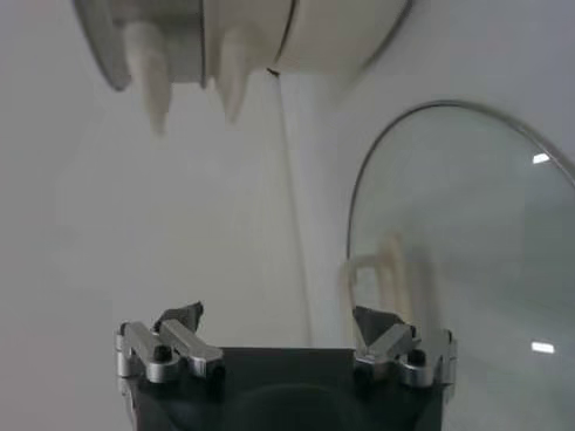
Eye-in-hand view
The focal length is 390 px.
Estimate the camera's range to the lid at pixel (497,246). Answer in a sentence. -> From the look of it, the lid at pixel (497,246) is 226 millimetres from the camera.
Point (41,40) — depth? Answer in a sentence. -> The distance from the camera to point (41,40) comes out to 570 millimetres.
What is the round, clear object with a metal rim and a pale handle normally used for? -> It looks like a glass lid, which is used to cover a pot or pan while cooking.
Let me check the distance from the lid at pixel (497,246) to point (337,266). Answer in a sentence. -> The actual distance between the lid at pixel (497,246) and point (337,266) is close to 245 millimetres.
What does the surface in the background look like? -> A plain, pale white or grey surface
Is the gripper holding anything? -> No, its jaws are open and nothing is held between them.
